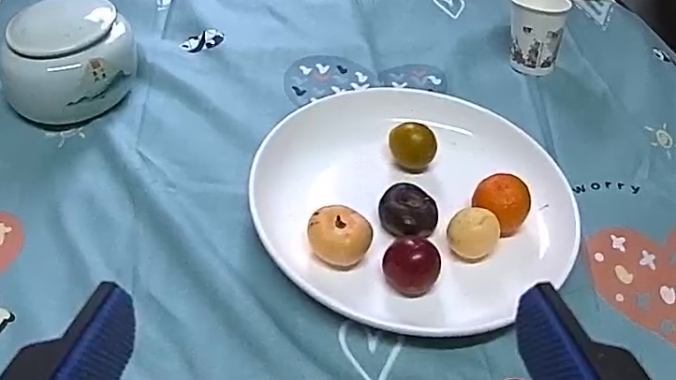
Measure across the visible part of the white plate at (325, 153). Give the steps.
Real span ≈ 25.1 cm
Opposite edges: (249, 179), (578, 245)
Apparent span = √((578 − 249)² + (245 − 179)²) = 336 px
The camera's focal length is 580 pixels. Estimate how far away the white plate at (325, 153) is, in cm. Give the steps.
Depth = focal length × real span / apparent span = 580 × 25.1 / 336 = 43.3 cm
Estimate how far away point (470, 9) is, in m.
0.705
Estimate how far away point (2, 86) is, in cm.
51.2
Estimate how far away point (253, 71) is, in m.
0.572
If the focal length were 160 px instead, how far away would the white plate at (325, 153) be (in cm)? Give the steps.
Depth = focal length × real span / apparent span = 160 × 25.1 / 336 = 12.0 cm
